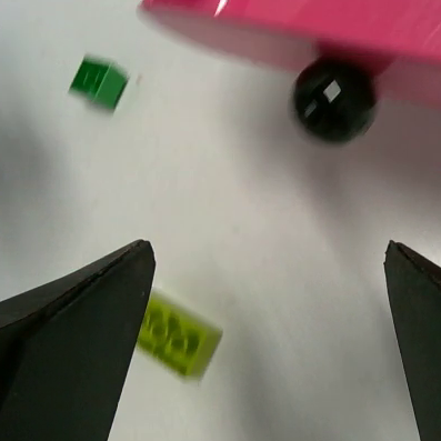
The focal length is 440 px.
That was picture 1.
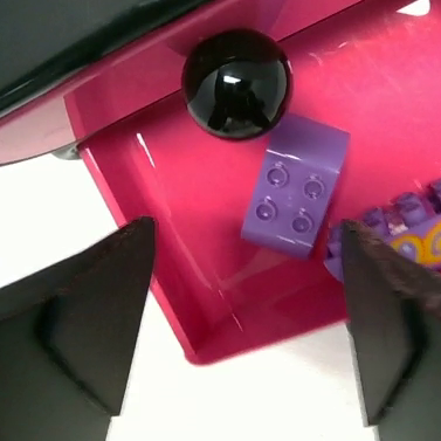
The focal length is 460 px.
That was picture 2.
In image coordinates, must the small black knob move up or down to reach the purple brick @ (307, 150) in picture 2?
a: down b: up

a: down

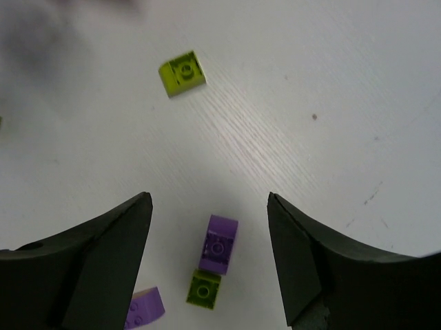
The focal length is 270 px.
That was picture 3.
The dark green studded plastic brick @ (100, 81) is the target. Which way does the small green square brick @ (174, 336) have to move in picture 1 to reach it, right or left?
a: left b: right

a: left

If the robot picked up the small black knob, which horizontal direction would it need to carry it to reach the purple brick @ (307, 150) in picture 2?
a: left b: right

b: right

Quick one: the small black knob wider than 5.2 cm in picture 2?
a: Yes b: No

b: No

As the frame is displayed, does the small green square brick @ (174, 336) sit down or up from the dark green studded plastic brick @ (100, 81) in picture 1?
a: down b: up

a: down

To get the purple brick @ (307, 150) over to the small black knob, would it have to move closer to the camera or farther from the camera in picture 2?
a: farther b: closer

b: closer

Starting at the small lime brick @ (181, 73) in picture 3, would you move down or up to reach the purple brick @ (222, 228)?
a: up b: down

b: down

